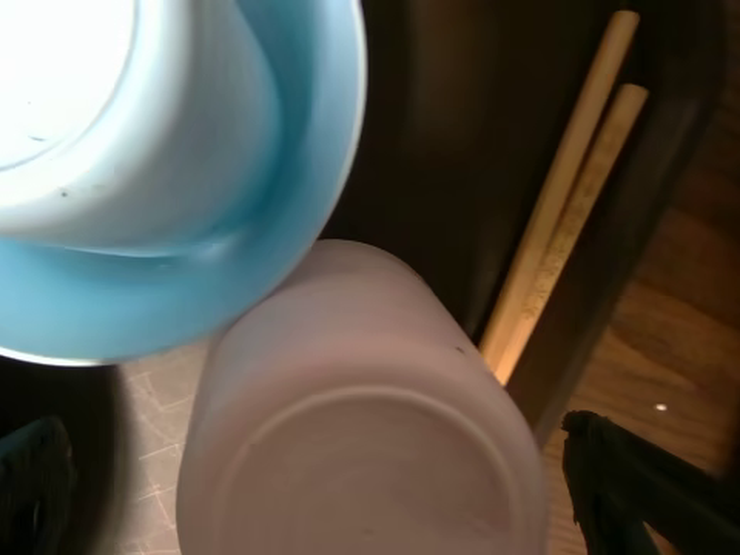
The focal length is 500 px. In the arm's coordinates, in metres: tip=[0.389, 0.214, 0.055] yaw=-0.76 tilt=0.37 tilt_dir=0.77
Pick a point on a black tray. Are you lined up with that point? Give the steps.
Black tray: pixel (477, 62)
Spot straight below the gripper: (305, 459)
Offset right in the image ≈ 0.051 m
Offset up in the image ≈ 0.096 m
Image right, in the arm's axes = (cos(yaw), sin(yaw)) = (cos(-0.76), sin(-0.76)) = (0.725, -0.689)
Image up, in the arm's axes = (-sin(yaw), cos(yaw)) = (0.689, 0.725)
Move = offset right × image right + offset up × image up = 0.051 × (0.725, -0.689) + 0.096 × (0.689, 0.725) = (0.103, 0.034) m
Goal = tip + move = (0.389, 0.214) + (0.103, 0.034) = (0.492, 0.248) m
Distance to move = √(0.103² + 0.034²) = 0.108 m
Lined up (within 0.02 m)? 0.108 ≥ 0.02, so no
